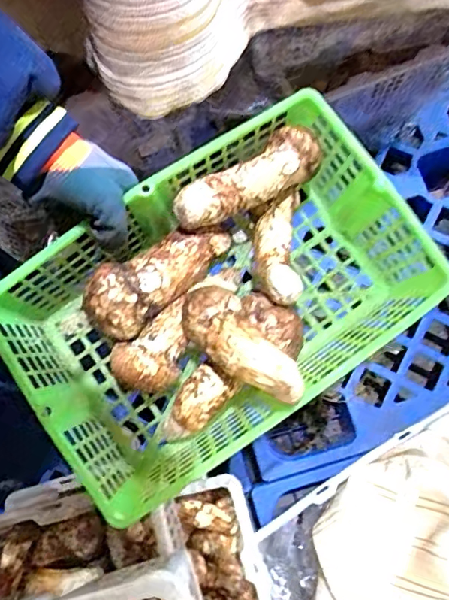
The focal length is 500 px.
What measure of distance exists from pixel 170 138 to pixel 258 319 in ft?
1.645

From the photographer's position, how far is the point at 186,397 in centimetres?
44.0

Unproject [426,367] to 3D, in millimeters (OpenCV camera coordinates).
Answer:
(448, 149, 1111)

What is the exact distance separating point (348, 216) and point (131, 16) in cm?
26.3

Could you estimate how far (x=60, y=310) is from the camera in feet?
1.607

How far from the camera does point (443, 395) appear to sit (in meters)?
0.982

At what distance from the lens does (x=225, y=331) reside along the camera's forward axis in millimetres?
400

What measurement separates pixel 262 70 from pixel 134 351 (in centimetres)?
52.2

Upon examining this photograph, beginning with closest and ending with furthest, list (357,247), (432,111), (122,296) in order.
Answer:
(122,296)
(357,247)
(432,111)

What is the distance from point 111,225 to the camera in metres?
0.394

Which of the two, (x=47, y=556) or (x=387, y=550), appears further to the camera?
(x=387, y=550)

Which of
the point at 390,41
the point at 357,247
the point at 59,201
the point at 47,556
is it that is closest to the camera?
the point at 59,201

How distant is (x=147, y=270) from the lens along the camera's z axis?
1.461ft

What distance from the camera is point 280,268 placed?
433 millimetres

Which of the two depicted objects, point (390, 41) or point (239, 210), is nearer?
point (239, 210)

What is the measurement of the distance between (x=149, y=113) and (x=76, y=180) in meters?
0.155

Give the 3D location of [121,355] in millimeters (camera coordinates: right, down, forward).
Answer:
(-89, 48, 435)

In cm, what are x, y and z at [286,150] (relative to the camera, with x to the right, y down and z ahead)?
(5.4, -13.1, 43.6)

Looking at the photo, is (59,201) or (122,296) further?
(122,296)

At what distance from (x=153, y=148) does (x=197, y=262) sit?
477 millimetres

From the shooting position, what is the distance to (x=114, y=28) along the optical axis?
418 millimetres

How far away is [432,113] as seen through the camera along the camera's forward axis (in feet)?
3.340

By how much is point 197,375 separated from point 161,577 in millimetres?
156
